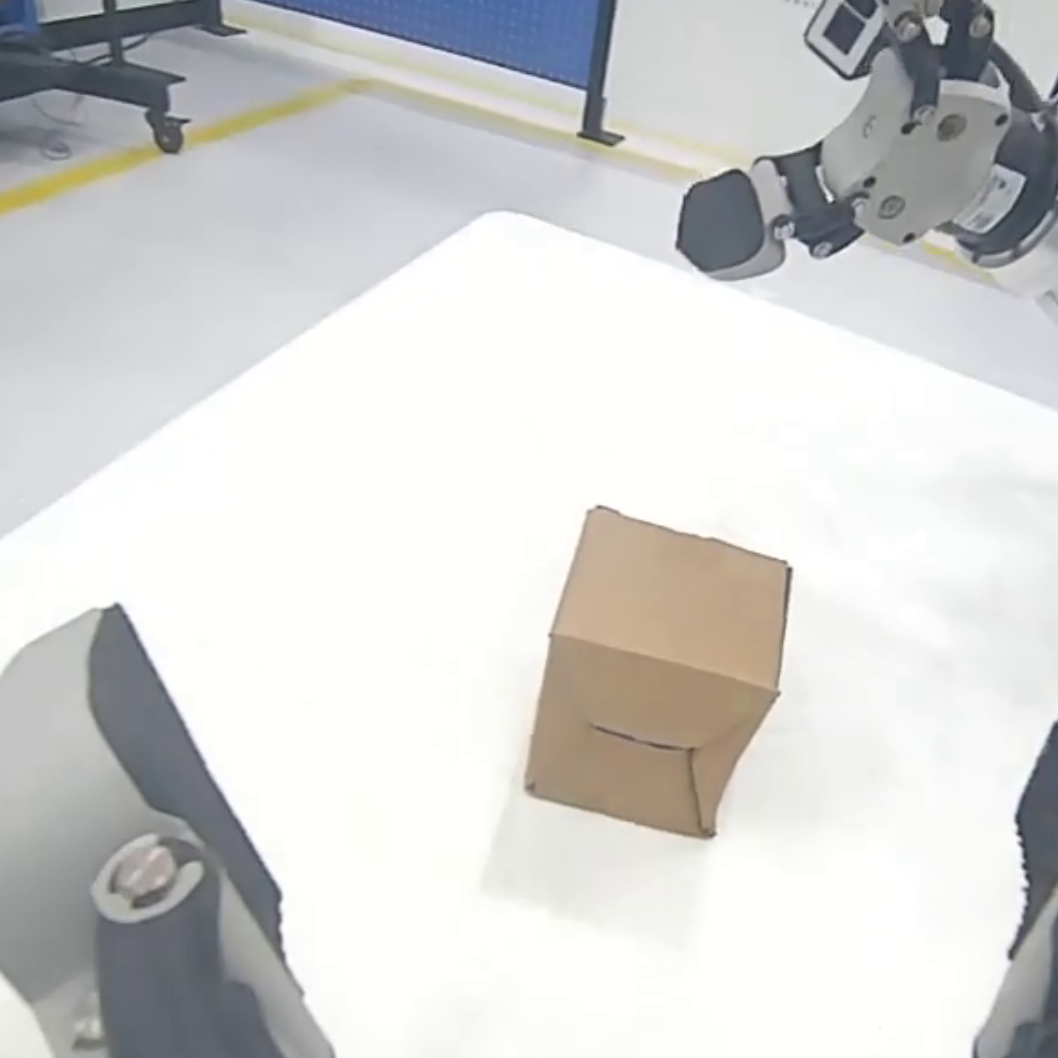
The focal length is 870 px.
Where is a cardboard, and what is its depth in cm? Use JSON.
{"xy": [664, 648], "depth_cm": 28.6}
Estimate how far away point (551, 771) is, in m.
0.325
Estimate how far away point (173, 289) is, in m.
1.739
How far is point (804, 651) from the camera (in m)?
0.434
